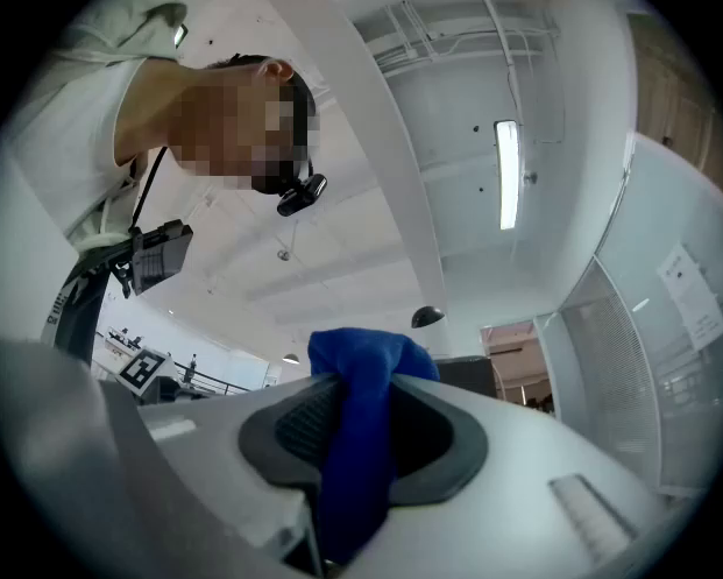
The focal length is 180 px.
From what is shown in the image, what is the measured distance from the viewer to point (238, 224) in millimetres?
2708

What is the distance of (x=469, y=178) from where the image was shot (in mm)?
1966

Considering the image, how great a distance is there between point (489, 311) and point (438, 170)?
2.358m

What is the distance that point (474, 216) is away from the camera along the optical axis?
2.405 meters

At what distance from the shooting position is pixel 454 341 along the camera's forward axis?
261.0 cm

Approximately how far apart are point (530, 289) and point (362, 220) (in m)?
3.085

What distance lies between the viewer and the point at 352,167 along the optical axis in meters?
2.054

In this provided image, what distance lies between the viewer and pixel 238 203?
2.371m

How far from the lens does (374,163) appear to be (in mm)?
759

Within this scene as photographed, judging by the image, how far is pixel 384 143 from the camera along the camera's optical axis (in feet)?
2.228

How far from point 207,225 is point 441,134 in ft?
13.858

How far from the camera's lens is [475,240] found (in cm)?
276.2

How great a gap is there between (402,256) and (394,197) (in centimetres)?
235.5

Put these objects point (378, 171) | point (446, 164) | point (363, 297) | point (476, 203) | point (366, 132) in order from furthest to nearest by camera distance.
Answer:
point (363, 297), point (476, 203), point (446, 164), point (378, 171), point (366, 132)

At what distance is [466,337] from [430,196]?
2282 millimetres

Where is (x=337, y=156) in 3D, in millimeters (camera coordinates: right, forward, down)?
(-326, 1941, -1715)

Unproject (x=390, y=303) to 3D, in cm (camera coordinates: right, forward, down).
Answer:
(69.9, 417.5, 33.7)

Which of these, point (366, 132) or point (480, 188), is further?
point (480, 188)

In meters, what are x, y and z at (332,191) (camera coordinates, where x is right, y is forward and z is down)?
(-0.427, 2.329, -1.413)

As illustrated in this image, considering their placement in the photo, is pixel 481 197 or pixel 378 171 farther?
pixel 481 197

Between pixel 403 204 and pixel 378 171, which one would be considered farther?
pixel 403 204

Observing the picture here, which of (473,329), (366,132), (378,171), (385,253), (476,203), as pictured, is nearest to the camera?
(366,132)

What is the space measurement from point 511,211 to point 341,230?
2400 mm
